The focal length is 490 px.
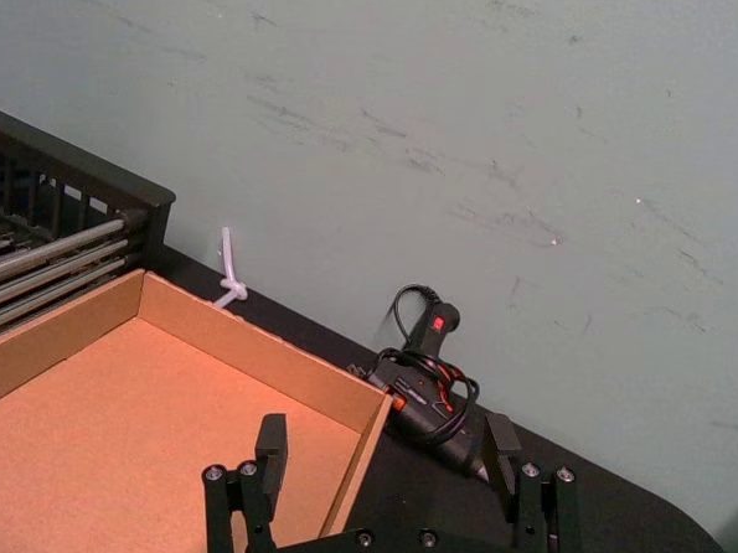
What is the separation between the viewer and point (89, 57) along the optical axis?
0.44m

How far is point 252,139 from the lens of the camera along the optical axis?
41.2cm

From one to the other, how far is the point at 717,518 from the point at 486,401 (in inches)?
8.32

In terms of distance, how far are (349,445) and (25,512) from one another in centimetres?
17.8

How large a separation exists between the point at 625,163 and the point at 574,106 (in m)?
0.05

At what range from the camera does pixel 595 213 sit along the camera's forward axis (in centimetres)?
35.1

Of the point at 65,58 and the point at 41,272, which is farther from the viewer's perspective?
the point at 65,58

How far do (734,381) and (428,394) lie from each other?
23.3 centimetres

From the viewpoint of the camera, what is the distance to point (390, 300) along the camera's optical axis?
42.0cm

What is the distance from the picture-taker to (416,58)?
0.35 metres

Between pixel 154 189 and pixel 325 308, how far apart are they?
0.17m

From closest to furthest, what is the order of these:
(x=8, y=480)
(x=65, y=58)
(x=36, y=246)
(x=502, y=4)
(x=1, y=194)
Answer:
(x=8, y=480)
(x=502, y=4)
(x=36, y=246)
(x=1, y=194)
(x=65, y=58)

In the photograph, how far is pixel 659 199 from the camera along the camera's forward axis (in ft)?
1.10

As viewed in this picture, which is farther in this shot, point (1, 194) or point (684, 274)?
point (1, 194)

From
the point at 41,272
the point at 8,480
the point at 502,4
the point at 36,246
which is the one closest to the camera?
the point at 8,480

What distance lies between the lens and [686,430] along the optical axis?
0.38 m

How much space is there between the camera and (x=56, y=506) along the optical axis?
0.23m

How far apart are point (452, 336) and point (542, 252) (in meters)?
0.10

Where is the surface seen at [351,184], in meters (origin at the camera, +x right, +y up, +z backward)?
(-0.014, 0.075, -0.398)

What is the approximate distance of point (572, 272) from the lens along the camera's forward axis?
369mm

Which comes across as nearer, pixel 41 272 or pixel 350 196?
pixel 41 272

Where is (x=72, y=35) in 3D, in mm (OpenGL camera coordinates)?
(-266, 217, -437)

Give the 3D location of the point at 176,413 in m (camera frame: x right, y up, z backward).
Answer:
(-0.118, -0.084, -0.297)
